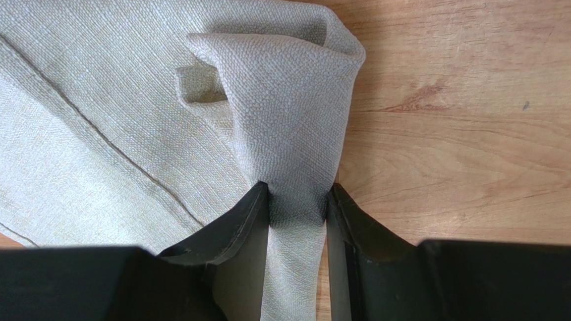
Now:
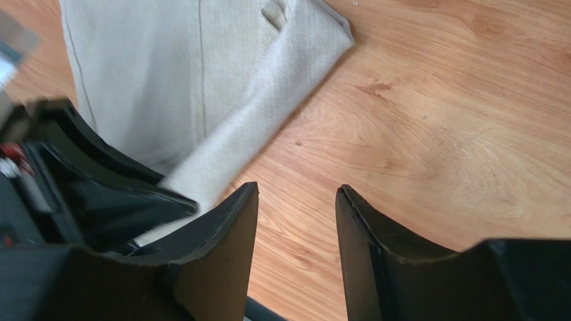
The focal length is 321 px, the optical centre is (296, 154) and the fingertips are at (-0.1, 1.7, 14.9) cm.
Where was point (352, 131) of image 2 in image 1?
[408, 172]
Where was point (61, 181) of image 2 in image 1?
out of view
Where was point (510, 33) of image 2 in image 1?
out of view
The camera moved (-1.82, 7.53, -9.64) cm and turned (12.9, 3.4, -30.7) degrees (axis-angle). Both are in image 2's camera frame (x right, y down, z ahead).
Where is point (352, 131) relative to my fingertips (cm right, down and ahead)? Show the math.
Same point in image 1: (408, 172)
Lens distortion: small
Corrected for the turn = (408, 172) rotated by (-12.9, -3.4, 30.7) degrees = (348, 295)
Parallax in y = 295 - 131 = 164 px
Pixels from centre = 295 - 154 = 141 px
Depth = (focal length · move down - pixels from centre · move ahead) / parallax = (321 · 7.53 - 141 · (-9.64)) / 164 = (2417.13 - (-1359.24)) / 164 = 3776.37 / 164 = 23.0 cm
Right of the camera = (x - centre x) · depth / focal length = (352 - 296) · 23.0 / 321 = 4.0 cm
Down from the camera = (y - centre y) · depth / focal length = (131 - 154) · 23.0 / 321 = -1.6 cm
From the fingertips = (right, down, depth) - fingertips = (4.0, -1.6, 23.0) - (-0.1, 1.7, 14.9) = (4.1, -3.3, 8.1) cm
Is that point where the fingertips would close? no
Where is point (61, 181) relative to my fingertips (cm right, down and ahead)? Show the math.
Same point in image 1: out of view, so can't triangulate
Depth by eye ≈ 19.1 cm
Right of the camera ≈ -14.2 cm
Down from the camera ≈ 1.6 cm
From the fingertips = (right, down, depth) - fingertips = (-14.2, 1.6, 19.1) - (-0.1, 1.7, 14.9) = (-14.1, -0.1, 4.2) cm
Is that point where the fingertips would close? no
